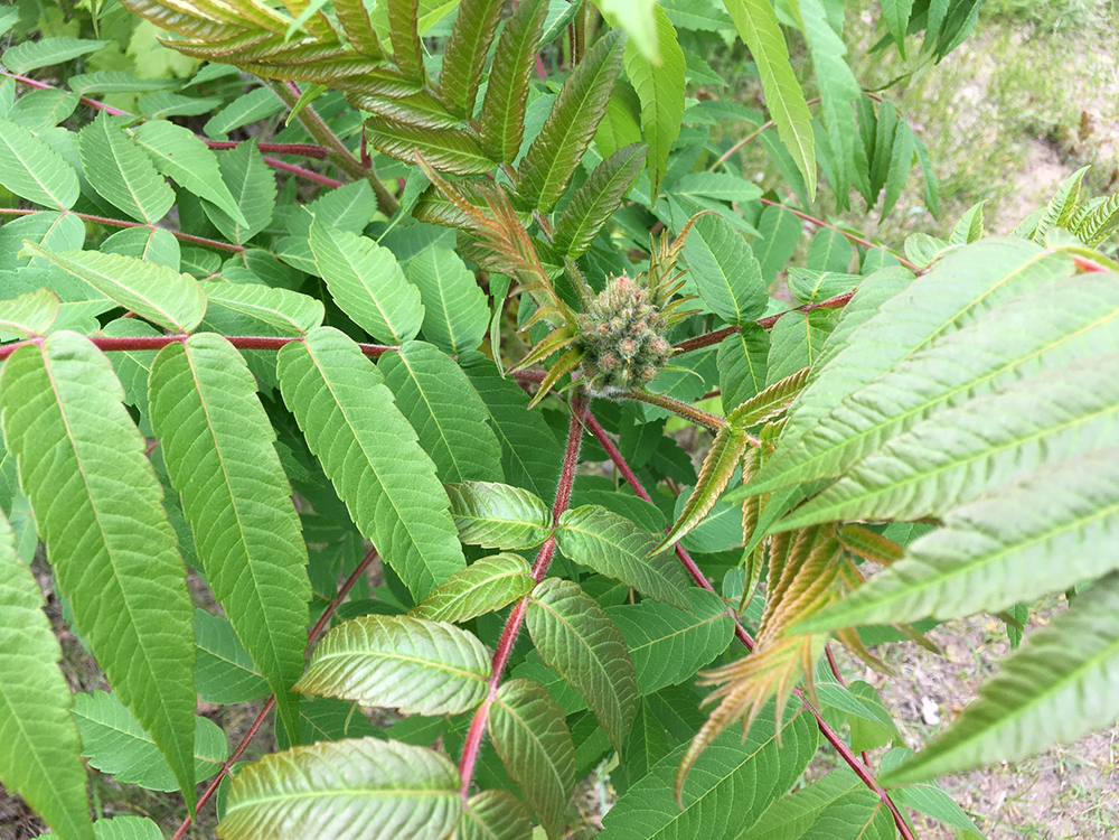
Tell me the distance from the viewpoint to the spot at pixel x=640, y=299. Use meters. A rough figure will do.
0.26m.
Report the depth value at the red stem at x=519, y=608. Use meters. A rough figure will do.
0.22m.
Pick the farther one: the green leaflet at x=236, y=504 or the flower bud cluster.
The flower bud cluster.
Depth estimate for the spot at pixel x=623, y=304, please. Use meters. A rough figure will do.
0.26m.
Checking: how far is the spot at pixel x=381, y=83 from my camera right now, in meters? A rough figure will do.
0.24m.
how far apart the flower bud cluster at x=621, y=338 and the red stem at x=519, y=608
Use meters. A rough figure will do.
0.08m.
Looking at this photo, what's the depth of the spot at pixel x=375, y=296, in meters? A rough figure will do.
0.28m.
